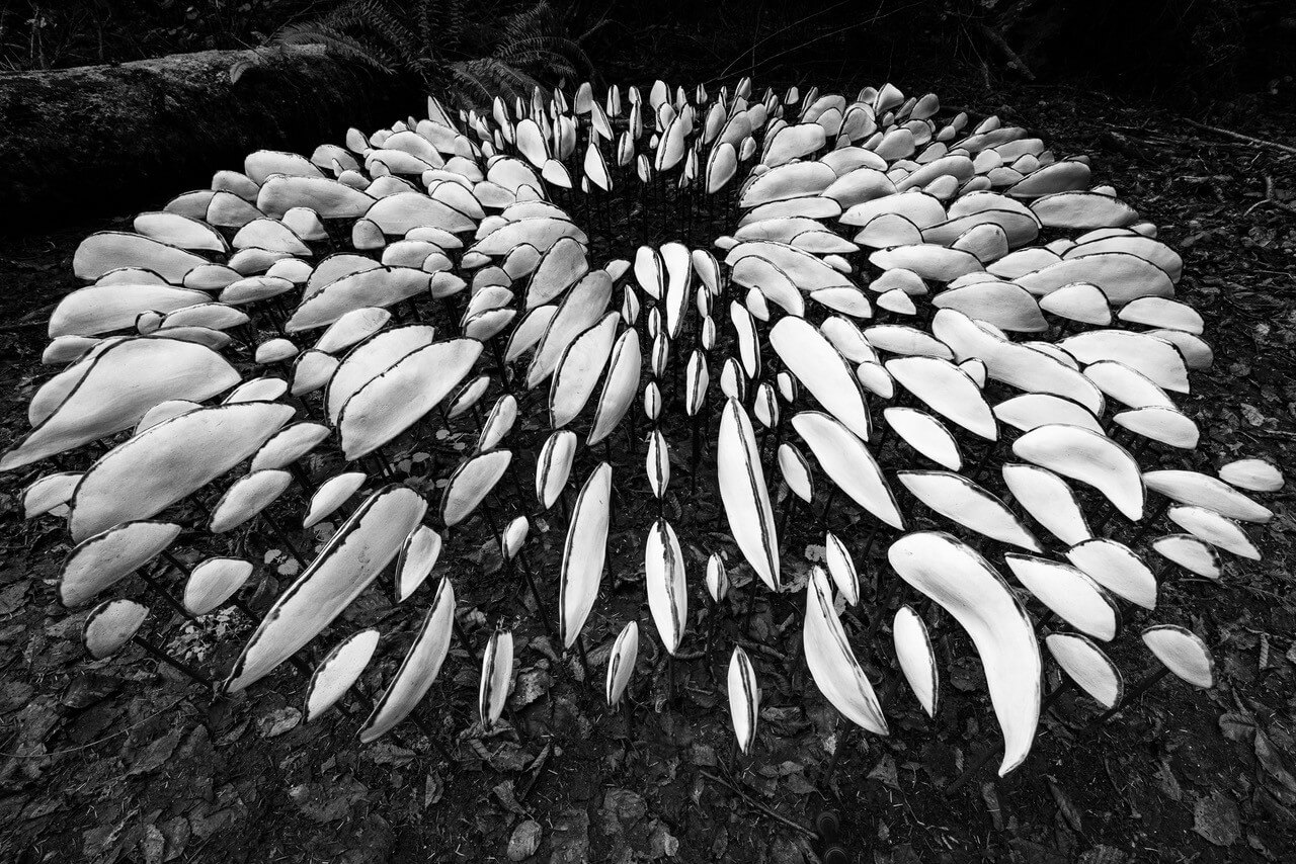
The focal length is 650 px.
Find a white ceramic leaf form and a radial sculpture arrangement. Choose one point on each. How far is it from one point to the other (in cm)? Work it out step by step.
White ceramic leaf form: pixel (982, 624), depth ≈ 95.3 cm
Radial sculpture arrangement: pixel (699, 352), depth ≈ 139.2 cm
Difference across the image ≈ 59.3 cm
Depth difference = 139.2 - 95.3 = 43.9 cm
Total distance = √(difference across the image² + depth difference²) = √(59.3² + 43.9²) = 73.8 cm
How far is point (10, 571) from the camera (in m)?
1.477
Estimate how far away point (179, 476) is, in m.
1.067
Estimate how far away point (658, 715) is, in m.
1.286
